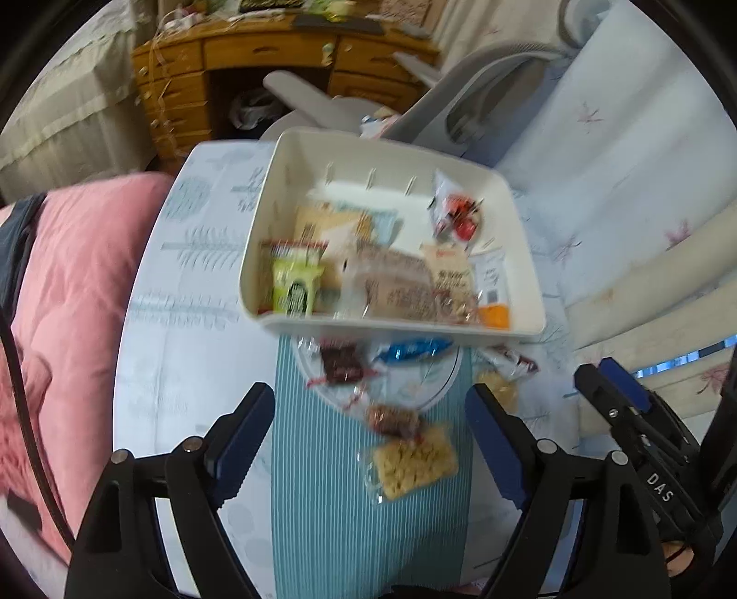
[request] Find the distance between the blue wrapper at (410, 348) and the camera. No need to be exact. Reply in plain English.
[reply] Looking through the camera, the blue wrapper at (410, 348) is about 28 cm away.
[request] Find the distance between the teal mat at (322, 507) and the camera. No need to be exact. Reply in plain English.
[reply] Looking through the camera, the teal mat at (322, 507) is about 25 cm away.
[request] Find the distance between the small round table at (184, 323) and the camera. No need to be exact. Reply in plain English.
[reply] Looking through the camera, the small round table at (184, 323) is about 28 cm away.
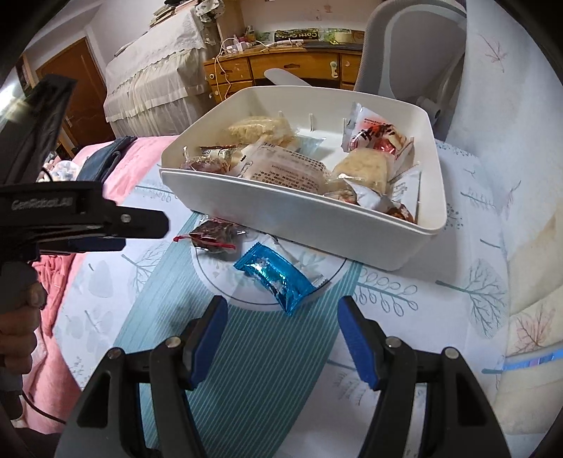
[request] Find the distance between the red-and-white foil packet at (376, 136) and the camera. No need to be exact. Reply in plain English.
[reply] Looking through the camera, the red-and-white foil packet at (376, 136) is about 25 cm away.
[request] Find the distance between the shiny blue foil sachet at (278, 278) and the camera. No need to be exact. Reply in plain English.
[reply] Looking through the camera, the shiny blue foil sachet at (278, 278) is about 20 cm away.
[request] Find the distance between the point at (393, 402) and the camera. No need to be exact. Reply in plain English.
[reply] Looking through the camera, the point at (393, 402) is about 5 cm away.
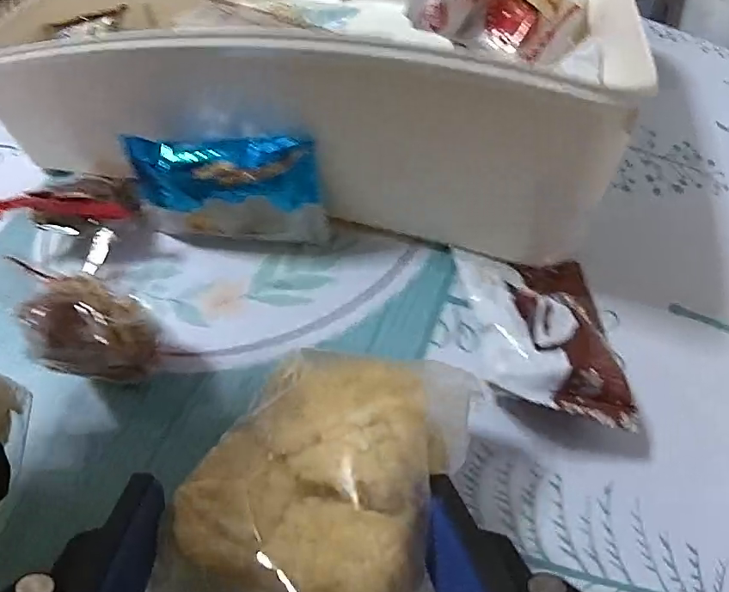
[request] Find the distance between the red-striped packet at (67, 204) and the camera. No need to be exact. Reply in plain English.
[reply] Looking through the camera, the red-striped packet at (67, 204) is about 19 cm away.
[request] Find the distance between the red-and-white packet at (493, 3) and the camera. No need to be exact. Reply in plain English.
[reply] Looking through the camera, the red-and-white packet at (493, 3) is about 26 cm away.
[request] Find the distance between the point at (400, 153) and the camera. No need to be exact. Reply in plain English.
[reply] Looking through the camera, the point at (400, 153) is about 17 cm away.
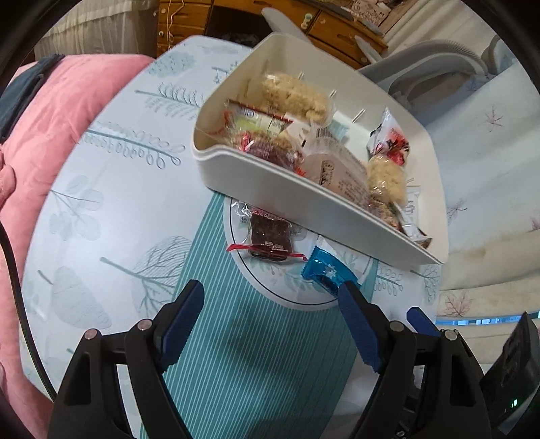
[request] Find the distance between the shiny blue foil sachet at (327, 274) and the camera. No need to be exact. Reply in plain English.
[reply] Looking through the camera, the shiny blue foil sachet at (327, 274) is about 20 cm away.
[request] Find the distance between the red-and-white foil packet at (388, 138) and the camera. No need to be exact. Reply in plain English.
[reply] Looking through the camera, the red-and-white foil packet at (388, 138) is about 25 cm away.
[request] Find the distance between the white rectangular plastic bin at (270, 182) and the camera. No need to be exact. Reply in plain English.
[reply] Looking through the camera, the white rectangular plastic bin at (270, 182) is about 14 cm away.
